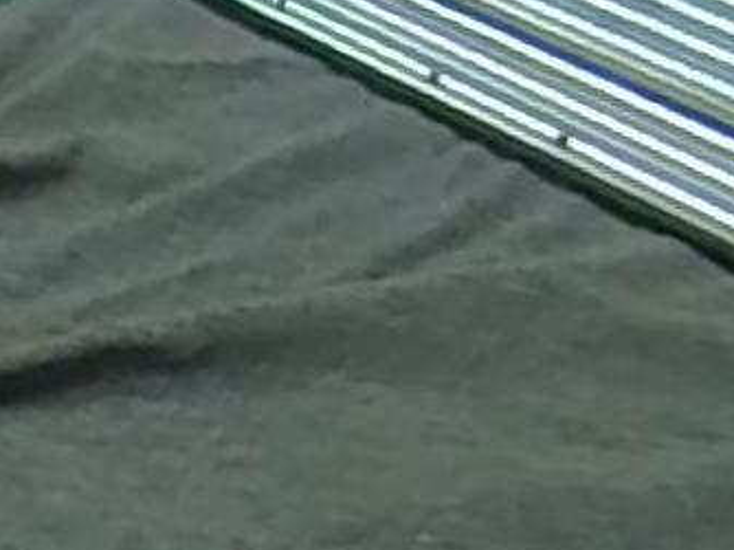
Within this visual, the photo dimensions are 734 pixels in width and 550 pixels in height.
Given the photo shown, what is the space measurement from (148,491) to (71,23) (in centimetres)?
12.1

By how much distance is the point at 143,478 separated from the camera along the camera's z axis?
216mm

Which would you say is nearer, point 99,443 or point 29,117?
point 99,443

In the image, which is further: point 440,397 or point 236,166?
point 236,166

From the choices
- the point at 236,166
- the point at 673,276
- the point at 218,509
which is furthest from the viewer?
the point at 236,166

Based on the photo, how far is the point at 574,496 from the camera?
0.206 m

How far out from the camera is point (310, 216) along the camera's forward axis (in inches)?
10.08

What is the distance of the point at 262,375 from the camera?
0.226 meters

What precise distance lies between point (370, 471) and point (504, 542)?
0.075ft

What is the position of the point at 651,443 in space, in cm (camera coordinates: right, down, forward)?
(4.0, 2.4, 21.3)

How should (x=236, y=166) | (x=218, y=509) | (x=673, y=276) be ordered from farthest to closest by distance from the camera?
(x=236, y=166)
(x=673, y=276)
(x=218, y=509)

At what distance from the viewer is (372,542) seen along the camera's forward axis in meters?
0.204

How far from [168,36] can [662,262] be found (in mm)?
113

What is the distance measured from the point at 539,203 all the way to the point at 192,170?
0.059 m

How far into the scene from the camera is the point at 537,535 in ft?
0.660

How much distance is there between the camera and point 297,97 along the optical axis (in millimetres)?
283

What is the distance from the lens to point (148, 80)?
0.934 feet

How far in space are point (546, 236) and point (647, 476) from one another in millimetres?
54

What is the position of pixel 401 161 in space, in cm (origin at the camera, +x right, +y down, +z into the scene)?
(0.6, -1.9, 26.6)

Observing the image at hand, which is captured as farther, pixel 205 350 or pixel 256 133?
pixel 256 133

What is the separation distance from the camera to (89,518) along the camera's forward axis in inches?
8.36

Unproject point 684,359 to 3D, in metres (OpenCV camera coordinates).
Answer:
(0.047, 0.012, 0.223)
